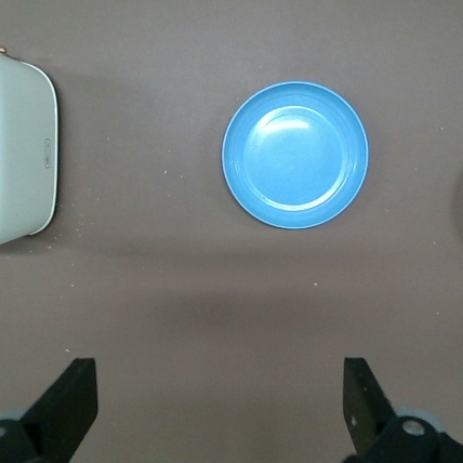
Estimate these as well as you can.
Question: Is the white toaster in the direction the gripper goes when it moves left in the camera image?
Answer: Yes.

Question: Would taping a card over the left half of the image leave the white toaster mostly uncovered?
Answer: No.

